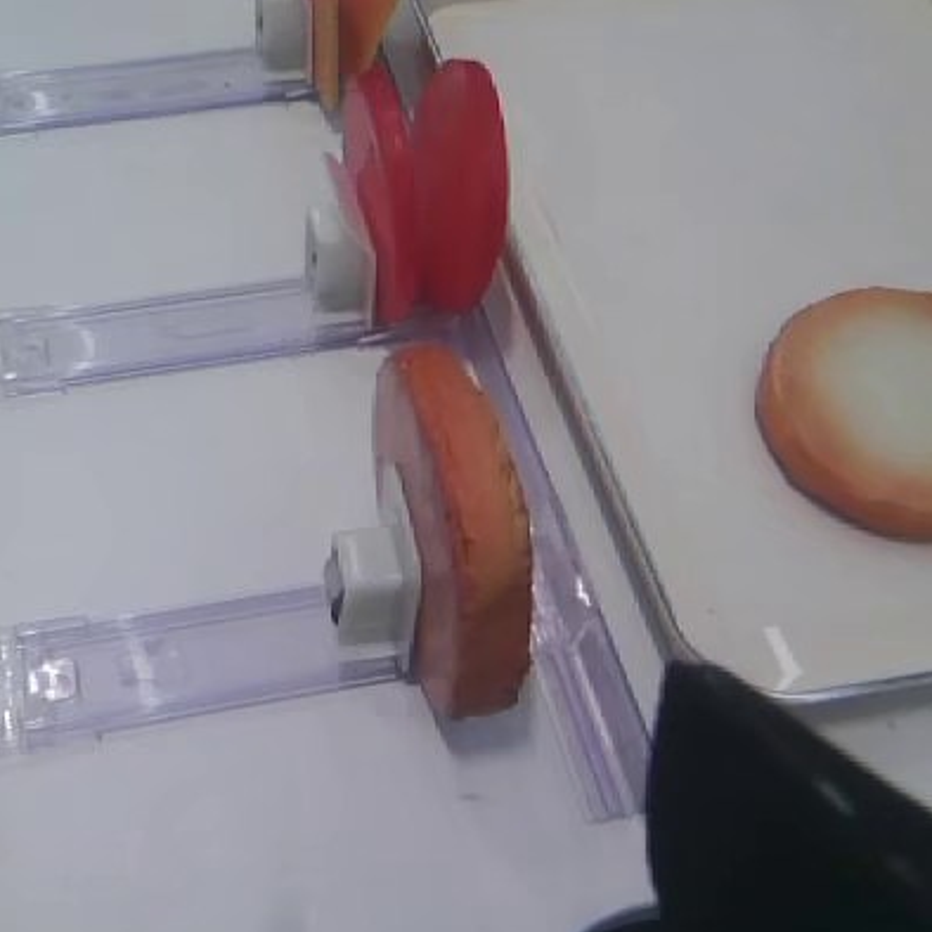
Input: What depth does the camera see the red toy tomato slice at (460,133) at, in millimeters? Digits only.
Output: 360
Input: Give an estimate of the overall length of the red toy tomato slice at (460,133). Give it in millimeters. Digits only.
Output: 79
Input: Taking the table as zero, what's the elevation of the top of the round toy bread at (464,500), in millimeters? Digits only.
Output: 100
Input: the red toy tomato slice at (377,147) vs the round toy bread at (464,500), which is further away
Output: red toy tomato slice
